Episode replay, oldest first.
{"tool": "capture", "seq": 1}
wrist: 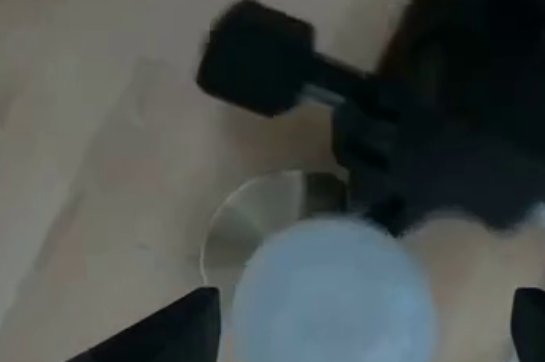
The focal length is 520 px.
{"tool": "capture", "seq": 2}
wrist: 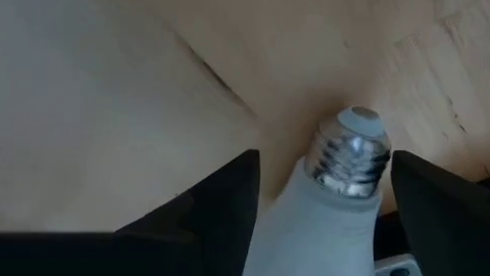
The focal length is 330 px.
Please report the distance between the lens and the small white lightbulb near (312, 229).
That's 12.4 cm.
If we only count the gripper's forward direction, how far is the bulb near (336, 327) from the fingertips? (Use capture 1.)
Approximately 2.9 cm.
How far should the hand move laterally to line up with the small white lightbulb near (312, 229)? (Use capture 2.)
0.4 cm to the left to line up with the small white lightbulb near (312, 229).
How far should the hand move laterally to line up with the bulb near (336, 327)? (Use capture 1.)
Probably 0.5 cm to the left.
